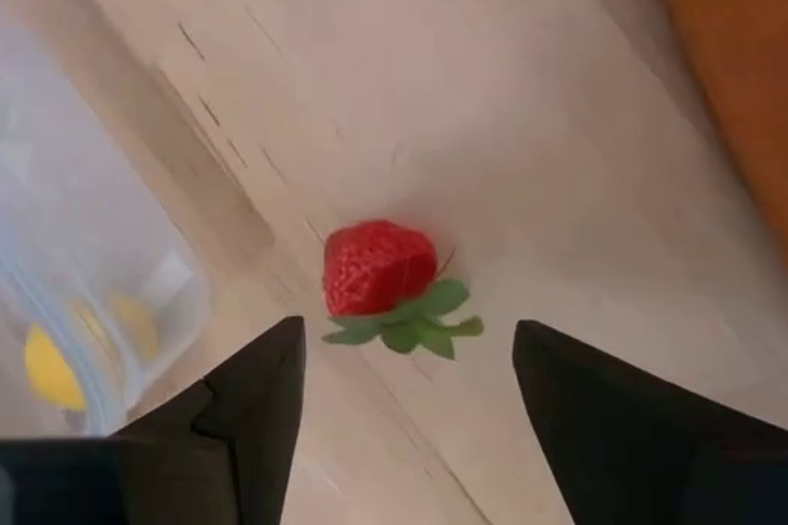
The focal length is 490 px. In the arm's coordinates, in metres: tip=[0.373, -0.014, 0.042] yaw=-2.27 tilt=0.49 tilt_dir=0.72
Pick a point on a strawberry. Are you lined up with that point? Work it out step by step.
Strawberry: at (380, 271)
Spot straight below the gripper: (440, 303)
Error right in the picture ≈ -0.013 m
Error up in the picture ≈ 0.010 m
Picture right, in the arm's axes = (cos(yaw), sin(yaw)) = (cos(-2.27), sin(-2.27)) = (-0.644, -0.765)
Picture up, in the arm's axes = (-sin(yaw), cos(yaw)) = (0.765, -0.644)
Move = error right × picture right + error up × picture up = -0.013 × (-0.644, -0.765) + 0.010 × (0.765, -0.644) = (0.016, 0.004) m
Goal = tip + move = (0.373, -0.014) + (0.016, 0.004) = (0.389, -0.010) m
Length of the move = √(0.016² + 0.004²) = 0.016 m
Lined up (within 0.02 m)? 0.016 < 0.02, so yes
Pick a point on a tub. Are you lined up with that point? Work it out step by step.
Tub: at (12, 208)
Spot straight below the gripper: (440, 303)
Error right in the picture ≈ -0.209 m
Error up in the picture ≈ 0.006 m
Picture right, in the arm's axes = (cos(yaw), sin(yaw)) = (cos(-2.27), sin(-2.27)) = (-0.644, -0.765)
Picture up, in the arm's axes = (-sin(yaw), cos(yaw)) = (0.765, -0.644)
Move = error right × picture right + error up × picture up = -0.209 × (-0.644, -0.765) + 0.006 × (0.765, -0.644) = (0.139, 0.156) m
Goal = tip + move = (0.373, -0.014) + (0.139, 0.156) = (0.512, 0.142) m
Length of the move = √(0.139² + 0.156²) = 0.209 m
Lined up (within 0.02 m)? 0.209 ≥ 0.02, so no
